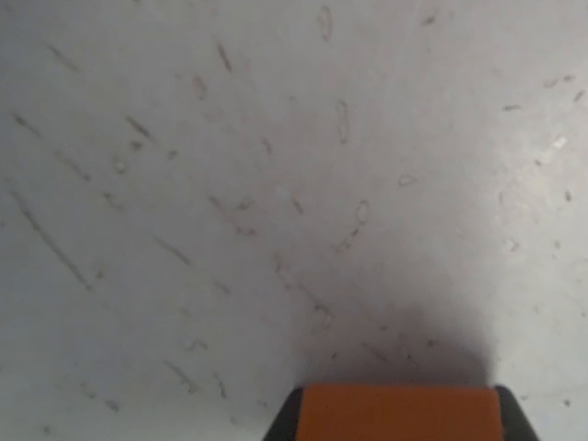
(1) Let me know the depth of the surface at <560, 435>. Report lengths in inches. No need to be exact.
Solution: 4 inches
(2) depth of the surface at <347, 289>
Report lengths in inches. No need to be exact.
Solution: 4 inches
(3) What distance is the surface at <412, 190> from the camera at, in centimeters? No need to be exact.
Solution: 8 centimeters
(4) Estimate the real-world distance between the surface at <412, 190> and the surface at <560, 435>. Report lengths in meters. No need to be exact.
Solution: 0.07 meters
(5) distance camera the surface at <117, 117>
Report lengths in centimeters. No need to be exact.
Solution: 8 centimeters
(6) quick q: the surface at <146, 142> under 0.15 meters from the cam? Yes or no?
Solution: yes
